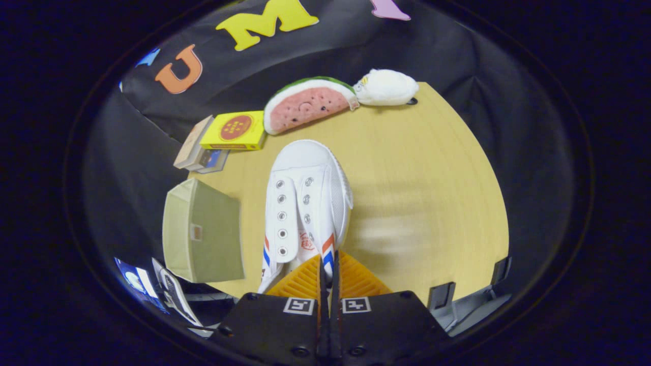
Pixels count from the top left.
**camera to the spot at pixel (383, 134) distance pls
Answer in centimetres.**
39.6

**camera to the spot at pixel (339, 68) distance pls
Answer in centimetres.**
49.4

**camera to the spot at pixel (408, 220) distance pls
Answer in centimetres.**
29.2

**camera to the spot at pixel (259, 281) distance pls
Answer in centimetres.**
31.8

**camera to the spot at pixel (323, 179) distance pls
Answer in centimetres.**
14.6

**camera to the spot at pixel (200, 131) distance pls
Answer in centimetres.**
50.4

